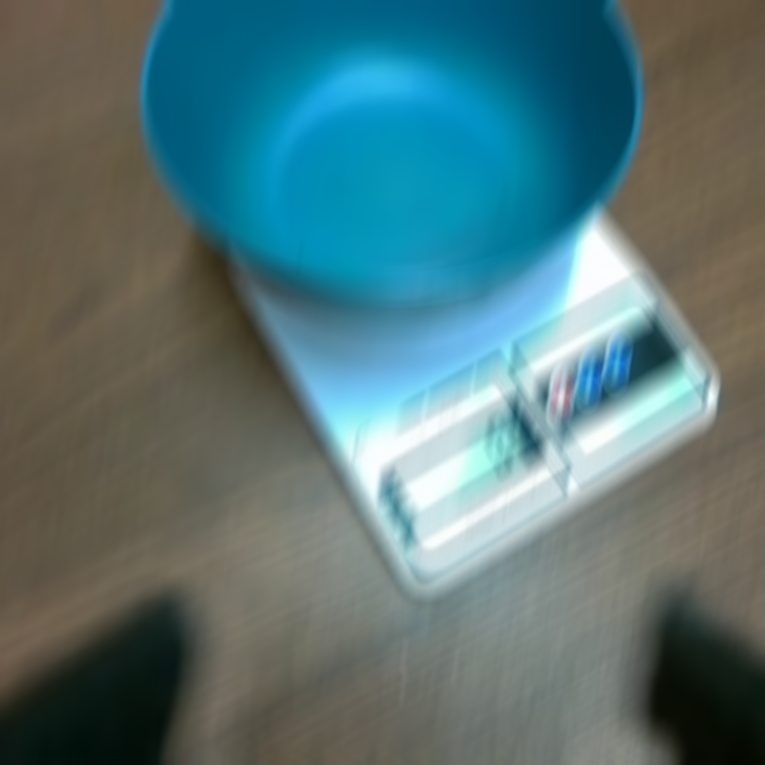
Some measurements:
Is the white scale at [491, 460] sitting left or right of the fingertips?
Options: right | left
right
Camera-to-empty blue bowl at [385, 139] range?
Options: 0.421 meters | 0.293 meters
0.293 meters
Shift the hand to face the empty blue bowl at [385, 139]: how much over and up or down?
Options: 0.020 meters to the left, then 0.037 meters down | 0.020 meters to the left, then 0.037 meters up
0.020 meters to the left, then 0.037 meters up
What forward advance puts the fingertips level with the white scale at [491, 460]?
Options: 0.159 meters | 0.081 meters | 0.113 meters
0.159 meters
